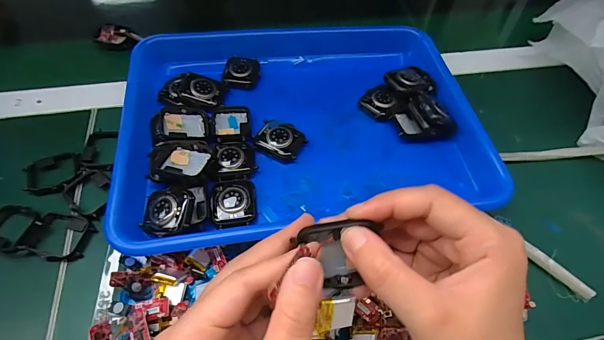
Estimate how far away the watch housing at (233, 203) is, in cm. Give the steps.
Edges: (233, 180), (233, 226)
Physical span ≈ 3.9 cm
Span in pixels = 226 - 180 = 46 px
Focal length ≈ 350 px
Depth = focal length × physical span / span in pixels = 350 × 3.9 / 46 = 29.7 cm
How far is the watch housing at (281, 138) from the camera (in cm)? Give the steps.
Edges: (261, 128), (298, 153)
Physical span ≈ 4.2 cm
Span in pixels = √((298 - 261)² + (153 - 128)²) = 45 px
Depth = focal length × physical span / span in pixels = 350 × 4.2 / 45 = 32.7 cm
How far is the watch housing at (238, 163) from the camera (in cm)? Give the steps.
Edges: (216, 167), (257, 167)
Physical span ≈ 3.7 cm
Span in pixels = 257 - 216 = 41 px
Depth = focal length × physical span / span in pixels = 350 × 3.7 / 41 = 31.6 cm
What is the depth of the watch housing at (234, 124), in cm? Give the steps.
Edges: (211, 125), (251, 125)
Physical span ≈ 3.8 cm
Span in pixels = 251 - 211 = 40 px
Depth = focal length × physical span / span in pixels = 350 × 3.8 / 40 = 33.2 cm
